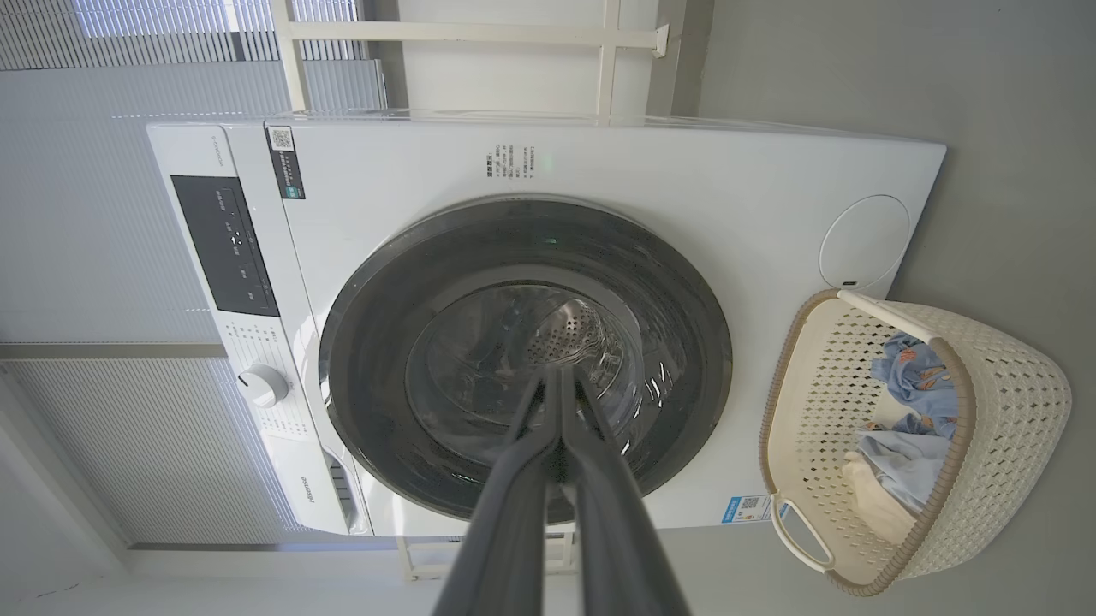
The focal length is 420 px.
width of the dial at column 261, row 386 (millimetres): 54
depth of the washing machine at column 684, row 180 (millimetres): 416
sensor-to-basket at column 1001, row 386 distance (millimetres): 305
